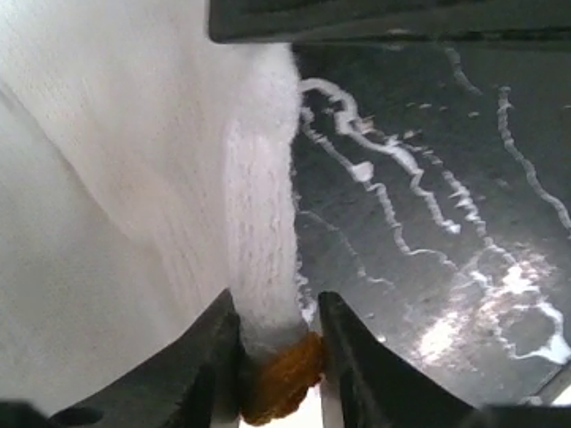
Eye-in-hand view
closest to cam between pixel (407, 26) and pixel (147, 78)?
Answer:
pixel (407, 26)
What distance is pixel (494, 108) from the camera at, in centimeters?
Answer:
22.5
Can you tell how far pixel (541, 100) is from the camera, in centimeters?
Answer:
22.7
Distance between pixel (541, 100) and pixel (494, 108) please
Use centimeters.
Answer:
1.8
